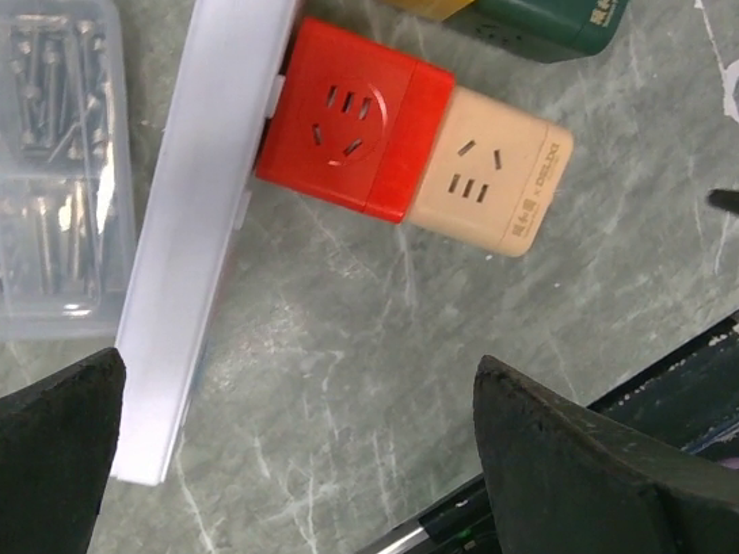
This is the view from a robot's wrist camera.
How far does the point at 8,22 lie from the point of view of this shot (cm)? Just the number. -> 19.9
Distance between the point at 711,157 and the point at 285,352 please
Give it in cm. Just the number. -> 25.0
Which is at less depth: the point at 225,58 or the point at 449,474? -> point at 225,58
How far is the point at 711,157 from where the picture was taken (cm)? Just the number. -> 32.8
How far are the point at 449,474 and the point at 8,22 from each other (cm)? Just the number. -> 31.2
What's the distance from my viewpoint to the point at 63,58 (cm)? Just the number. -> 20.8
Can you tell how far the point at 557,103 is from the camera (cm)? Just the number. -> 29.9
